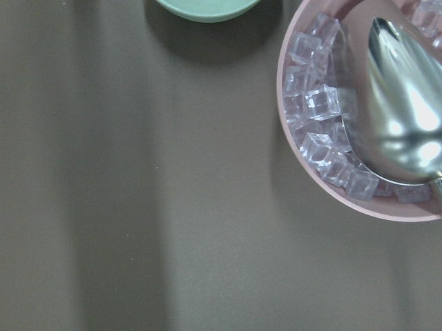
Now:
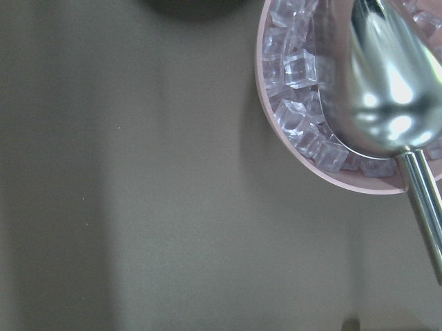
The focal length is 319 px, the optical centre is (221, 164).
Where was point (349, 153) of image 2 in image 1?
[379, 180]
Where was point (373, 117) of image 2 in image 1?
[401, 145]
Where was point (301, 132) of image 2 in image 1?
[329, 163]
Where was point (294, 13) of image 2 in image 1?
[312, 52]
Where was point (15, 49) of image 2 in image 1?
[64, 105]
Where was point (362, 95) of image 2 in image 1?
[387, 123]
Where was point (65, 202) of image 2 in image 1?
[112, 239]
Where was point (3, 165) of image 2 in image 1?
[57, 208]
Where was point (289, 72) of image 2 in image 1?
[312, 106]
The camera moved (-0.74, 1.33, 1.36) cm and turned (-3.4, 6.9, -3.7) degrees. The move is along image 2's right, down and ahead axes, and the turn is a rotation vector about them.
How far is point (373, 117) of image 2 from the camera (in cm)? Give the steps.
Match in image 1: (401, 145)
Lens distortion: small
Corrected for the turn = (401, 145) rotated by (3.4, -6.9, 3.7) degrees = (355, 137)
Shift in y = 137 - 117 = 20 px
Pixels from centre = 137 - 164 = -27 px
Depth = (focal length * move down - pixels from centre * move ahead) / shift = (319 * 1.33 - (-27) * 1.36) / 20 = (424.27 - (-36.72)) / 20 = 460.99 / 20 = 23.0 cm
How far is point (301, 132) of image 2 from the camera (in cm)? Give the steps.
Match in image 1: (329, 163)
Lens distortion: small
Corrected for the turn = (329, 163) rotated by (3.4, -6.9, 3.7) degrees = (288, 150)
Shift in y = 150 - 132 = 18 px
Pixels from centre = 150 - 164 = -14 px
Depth = (focal length * move down - pixels from centre * move ahead) / shift = (319 * 1.33 - (-14) * 1.36) / 18 = (424.27 - (-19.04)) / 18 = 443.31 / 18 = 24.6 cm
